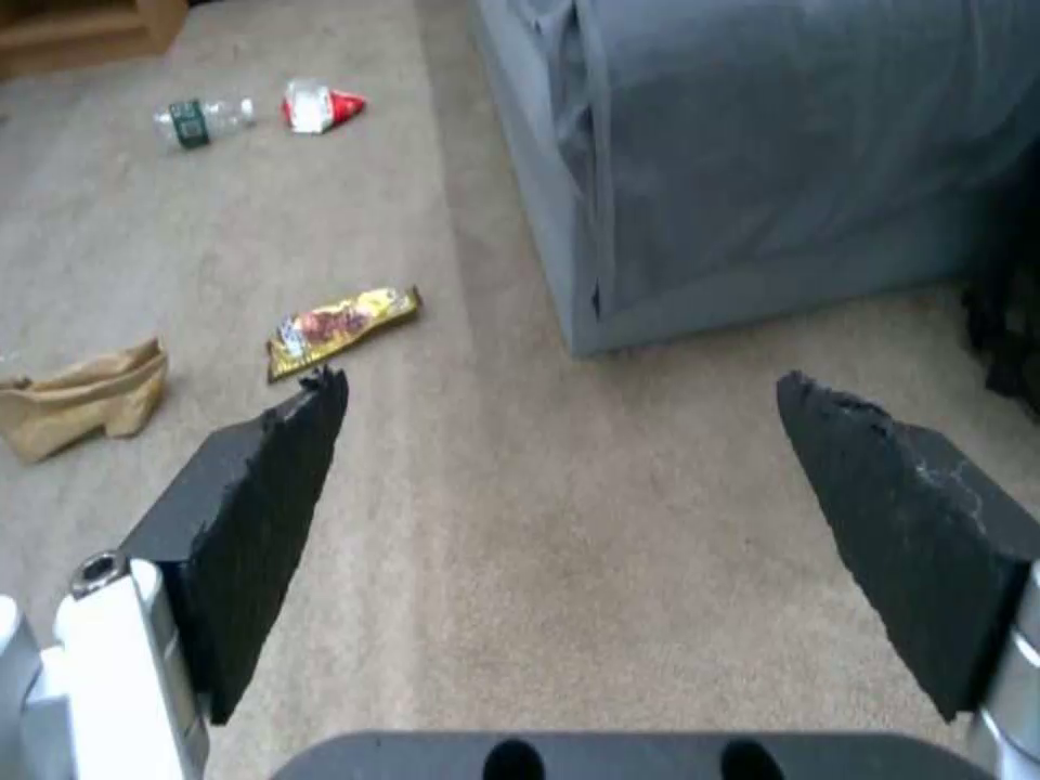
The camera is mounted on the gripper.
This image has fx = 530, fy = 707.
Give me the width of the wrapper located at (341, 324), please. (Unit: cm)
~6.6 centimeters
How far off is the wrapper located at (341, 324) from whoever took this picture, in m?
~0.690 meters
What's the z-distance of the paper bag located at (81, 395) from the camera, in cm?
~60.5 centimeters
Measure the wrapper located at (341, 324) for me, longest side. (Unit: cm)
~19.8 centimeters
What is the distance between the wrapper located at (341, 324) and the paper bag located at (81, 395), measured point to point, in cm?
~29.4 centimeters
